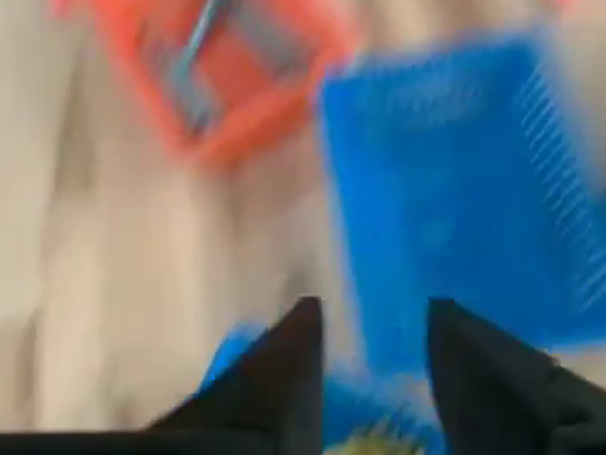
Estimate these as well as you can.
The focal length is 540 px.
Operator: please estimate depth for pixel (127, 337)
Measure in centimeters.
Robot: 31.3 centimeters or so.
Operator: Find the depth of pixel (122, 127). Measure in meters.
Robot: About 0.359 meters.
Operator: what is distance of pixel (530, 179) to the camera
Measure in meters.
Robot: Roughly 0.285 meters from the viewpoint.
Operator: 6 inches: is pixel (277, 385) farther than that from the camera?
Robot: No
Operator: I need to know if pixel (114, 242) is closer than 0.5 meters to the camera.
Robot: Yes
